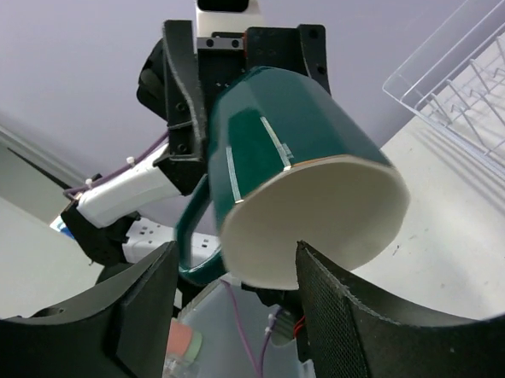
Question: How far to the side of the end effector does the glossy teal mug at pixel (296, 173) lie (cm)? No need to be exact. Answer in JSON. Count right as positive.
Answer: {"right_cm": 2}

